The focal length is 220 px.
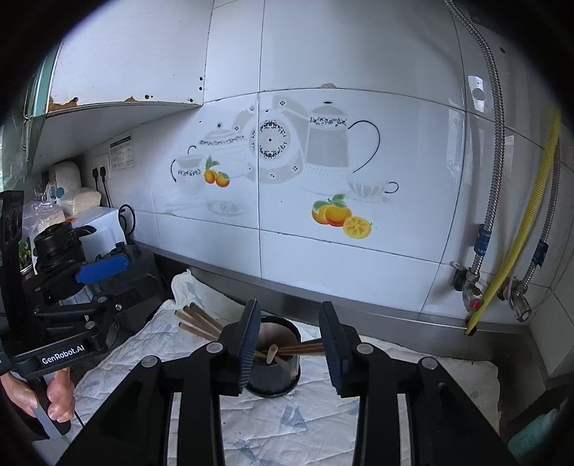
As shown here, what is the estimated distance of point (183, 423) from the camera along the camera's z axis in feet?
0.13

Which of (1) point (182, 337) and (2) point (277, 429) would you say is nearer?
(2) point (277, 429)

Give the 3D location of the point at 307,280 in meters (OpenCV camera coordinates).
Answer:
(0.038, 0.063, 0.413)

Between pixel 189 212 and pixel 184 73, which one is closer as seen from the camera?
pixel 184 73

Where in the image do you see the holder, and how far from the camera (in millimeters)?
(274, 373), 283 millimeters

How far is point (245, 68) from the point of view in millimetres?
280

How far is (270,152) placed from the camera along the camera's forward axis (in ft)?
1.10

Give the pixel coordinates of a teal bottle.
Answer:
[535,430]

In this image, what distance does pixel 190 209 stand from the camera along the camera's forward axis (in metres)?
0.45

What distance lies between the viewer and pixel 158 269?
1.590 feet

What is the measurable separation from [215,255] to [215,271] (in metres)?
0.04

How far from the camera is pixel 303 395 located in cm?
31.9

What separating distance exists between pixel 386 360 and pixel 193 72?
1.540 ft

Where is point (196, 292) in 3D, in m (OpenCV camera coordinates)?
(-0.225, 0.110, 0.500)

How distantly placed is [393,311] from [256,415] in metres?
0.30

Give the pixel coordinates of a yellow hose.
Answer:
(527, 229)

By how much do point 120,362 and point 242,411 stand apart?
284 millimetres

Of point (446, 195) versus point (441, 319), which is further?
point (441, 319)

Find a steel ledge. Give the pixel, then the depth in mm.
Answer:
[359, 308], 371 mm

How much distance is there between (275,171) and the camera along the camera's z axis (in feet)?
1.14

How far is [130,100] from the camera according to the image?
197mm
